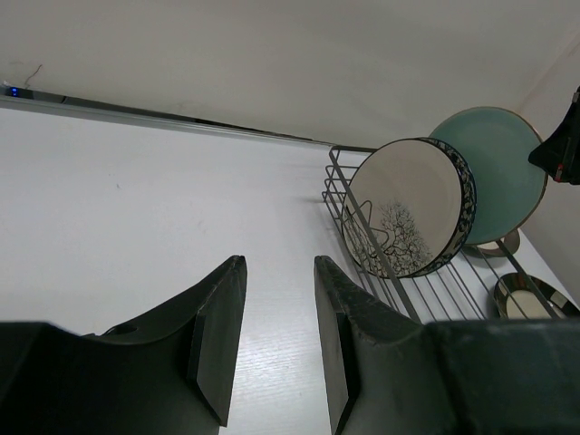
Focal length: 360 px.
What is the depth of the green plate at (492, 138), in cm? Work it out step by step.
Real span ≈ 17.9 cm
Edges: (475, 107), (516, 228)
Span in the image = √((516 - 475)² + (228 - 107)²) = 128 px
Distance from the camera = focal length × real span / span in the image = 360 × 17.9 / 128 = 50.3 cm
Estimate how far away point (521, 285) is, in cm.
66.4
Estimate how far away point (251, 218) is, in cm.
56.5
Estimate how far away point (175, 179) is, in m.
0.565
